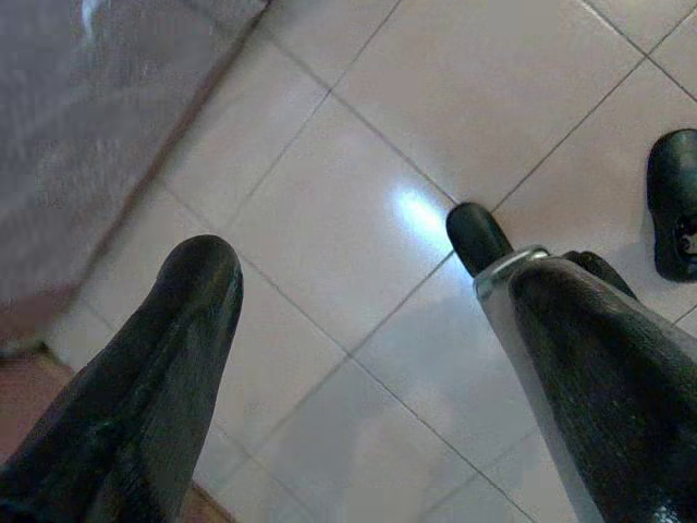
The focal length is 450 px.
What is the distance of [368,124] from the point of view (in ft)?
2.02

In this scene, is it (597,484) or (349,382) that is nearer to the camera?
(597,484)

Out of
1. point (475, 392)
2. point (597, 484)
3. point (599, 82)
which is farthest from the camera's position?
point (475, 392)

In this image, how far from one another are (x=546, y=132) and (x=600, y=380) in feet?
1.88

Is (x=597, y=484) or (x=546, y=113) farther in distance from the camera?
(x=546, y=113)

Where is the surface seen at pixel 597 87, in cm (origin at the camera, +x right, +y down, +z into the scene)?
(30.4, -21.4, 54.6)

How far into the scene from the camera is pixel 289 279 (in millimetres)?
699

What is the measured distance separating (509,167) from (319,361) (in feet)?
1.35

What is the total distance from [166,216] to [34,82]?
0.37 meters

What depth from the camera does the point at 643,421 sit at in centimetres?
6.0

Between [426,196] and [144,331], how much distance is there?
1.914ft

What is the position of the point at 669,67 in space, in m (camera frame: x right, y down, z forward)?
(0.378, -0.230, 0.526)

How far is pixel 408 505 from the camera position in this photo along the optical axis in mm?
754

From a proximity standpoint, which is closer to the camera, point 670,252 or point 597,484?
point 597,484

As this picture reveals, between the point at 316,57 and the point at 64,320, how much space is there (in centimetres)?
64.6

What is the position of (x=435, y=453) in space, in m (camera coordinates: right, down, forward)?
(0.135, 0.314, 0.717)

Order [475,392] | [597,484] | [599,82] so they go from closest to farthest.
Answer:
[597,484]
[599,82]
[475,392]

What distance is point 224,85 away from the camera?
63.1 centimetres

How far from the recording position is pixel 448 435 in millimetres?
704

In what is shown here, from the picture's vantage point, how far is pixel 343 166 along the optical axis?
638 millimetres

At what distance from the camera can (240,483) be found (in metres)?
0.81

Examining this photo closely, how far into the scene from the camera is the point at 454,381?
680 mm

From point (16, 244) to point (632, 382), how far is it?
0.55 meters
